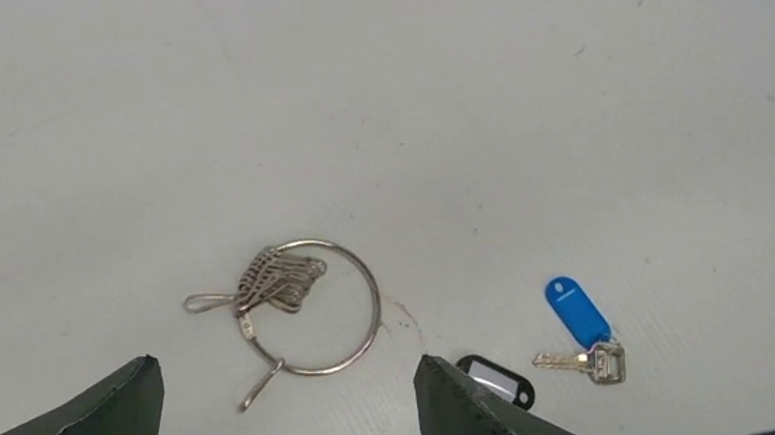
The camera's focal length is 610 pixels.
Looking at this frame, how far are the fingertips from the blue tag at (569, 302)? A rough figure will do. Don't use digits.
two hundred seventy millimetres
